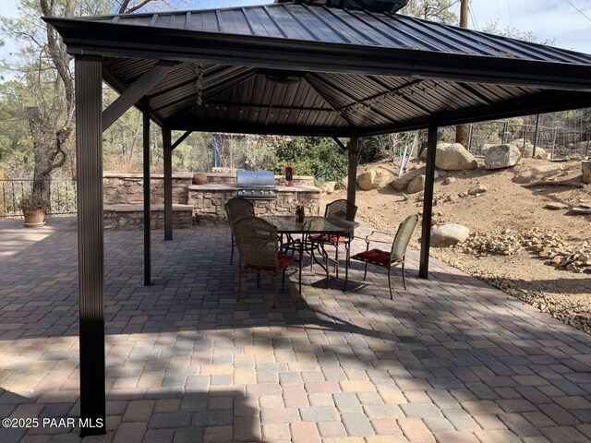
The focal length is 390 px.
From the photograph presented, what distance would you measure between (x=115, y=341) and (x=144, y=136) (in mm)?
2474

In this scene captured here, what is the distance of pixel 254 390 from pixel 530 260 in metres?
5.21

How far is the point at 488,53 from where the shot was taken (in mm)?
2682

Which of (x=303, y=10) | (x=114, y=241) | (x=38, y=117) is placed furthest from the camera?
(x=38, y=117)

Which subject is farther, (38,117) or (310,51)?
(38,117)

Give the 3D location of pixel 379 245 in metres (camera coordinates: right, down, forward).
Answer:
(1.54, 0.45, 7.20)

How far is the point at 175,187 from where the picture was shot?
32.8ft

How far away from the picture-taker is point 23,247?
6.50 m

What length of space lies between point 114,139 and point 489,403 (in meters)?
21.4

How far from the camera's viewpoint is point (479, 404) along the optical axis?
243cm

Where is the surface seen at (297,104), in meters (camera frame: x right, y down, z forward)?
(0.04, -1.95, 6.60)

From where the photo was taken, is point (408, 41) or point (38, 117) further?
point (38, 117)

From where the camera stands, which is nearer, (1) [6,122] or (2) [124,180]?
(2) [124,180]

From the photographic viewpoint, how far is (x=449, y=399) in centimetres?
247

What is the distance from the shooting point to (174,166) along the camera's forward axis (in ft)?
67.7

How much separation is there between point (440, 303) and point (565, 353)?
1278 millimetres

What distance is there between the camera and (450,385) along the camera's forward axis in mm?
2635

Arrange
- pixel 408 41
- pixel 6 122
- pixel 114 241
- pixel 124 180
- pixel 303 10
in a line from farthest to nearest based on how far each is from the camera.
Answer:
pixel 6 122 > pixel 124 180 > pixel 114 241 > pixel 303 10 > pixel 408 41

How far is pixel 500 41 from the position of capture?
10.6 feet

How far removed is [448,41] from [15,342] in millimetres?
4024

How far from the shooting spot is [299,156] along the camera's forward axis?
47.4 feet

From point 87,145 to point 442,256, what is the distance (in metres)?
5.99

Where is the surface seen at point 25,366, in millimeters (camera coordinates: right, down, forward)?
(-1862, 1003, 2721)
